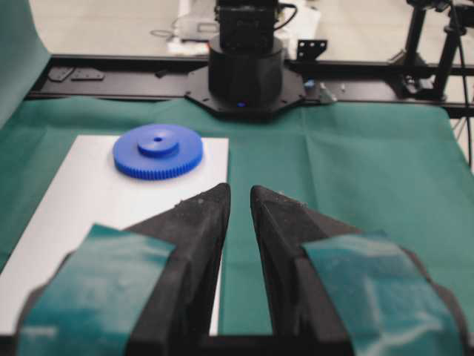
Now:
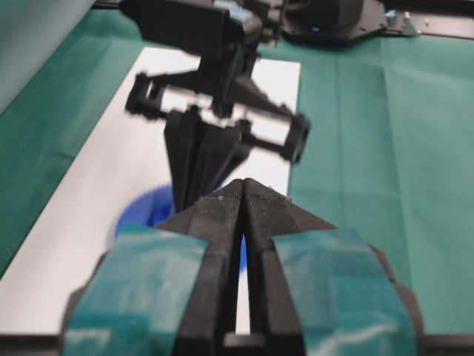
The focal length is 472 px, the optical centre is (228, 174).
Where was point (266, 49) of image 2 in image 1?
[196, 128]
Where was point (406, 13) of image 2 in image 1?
[322, 84]
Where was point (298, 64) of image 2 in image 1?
[227, 140]
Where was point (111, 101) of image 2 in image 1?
[46, 191]
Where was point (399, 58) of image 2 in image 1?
[319, 125]
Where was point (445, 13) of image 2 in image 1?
[358, 79]
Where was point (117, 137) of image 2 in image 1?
[53, 229]
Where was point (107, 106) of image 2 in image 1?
[42, 197]
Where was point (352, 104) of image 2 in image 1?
[278, 173]
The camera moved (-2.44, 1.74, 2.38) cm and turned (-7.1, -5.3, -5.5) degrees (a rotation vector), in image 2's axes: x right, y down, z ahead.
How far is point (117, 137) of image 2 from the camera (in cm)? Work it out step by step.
Same point in image 1: (53, 229)
Lens distortion: small
Without the rotation = (53, 229) rotated by (7.1, 5.3, 5.5) degrees = (100, 155)
Disparity in y = 155 − 137 = 18 px
Pixels from centre = 155 − 174 = -19 px
Depth = (focal length × move down − pixels from centre × move ahead) / disparity = (472 × 1.74 − (-19) × 2.38) / 18 = (821.28 − (-45.22)) / 18 = 866.5 / 18 = 48.1 cm
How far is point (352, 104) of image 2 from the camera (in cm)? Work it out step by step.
Same point in image 1: (278, 173)
Lens distortion: small
Without the rotation = (278, 173) rotated by (7.1, 5.3, 5.5) degrees = (326, 121)
Disparity in x = 326 − 352 = -26 px
Pixels from centre = 326 − 228 = 98 px
Depth = (focal length × move right − pixels from centre × move ahead) / disparity = (472 × (-2.44) − 98 × 2.38) / (-26) = (-1151.68 − 233.24) / (-26) = -1384.92 / (-26) = 53.3 cm
